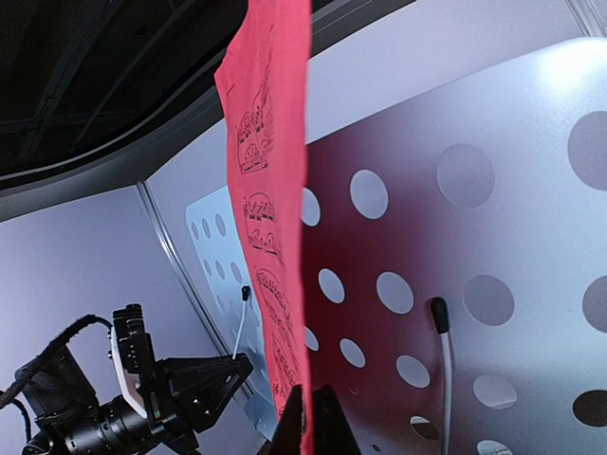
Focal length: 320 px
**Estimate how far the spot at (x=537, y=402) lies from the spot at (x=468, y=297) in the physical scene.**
approx. 50 millimeters

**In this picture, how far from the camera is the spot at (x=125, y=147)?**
approx. 2744 millimeters

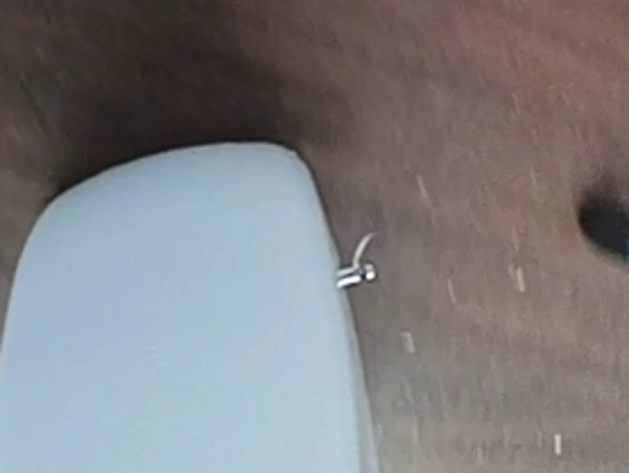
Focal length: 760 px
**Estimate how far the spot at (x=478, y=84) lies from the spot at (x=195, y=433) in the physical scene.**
approx. 193 millimeters

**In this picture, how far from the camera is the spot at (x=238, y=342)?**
approx. 127 millimeters

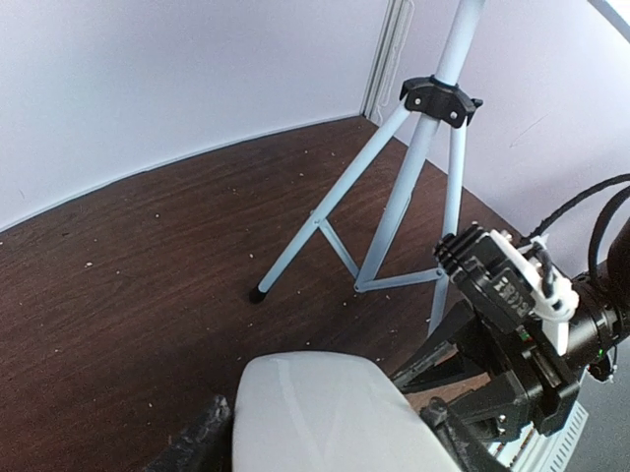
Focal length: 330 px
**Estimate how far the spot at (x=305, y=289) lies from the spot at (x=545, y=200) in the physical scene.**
approx. 572 millimeters

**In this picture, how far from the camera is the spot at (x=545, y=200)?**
approx. 623 millimeters

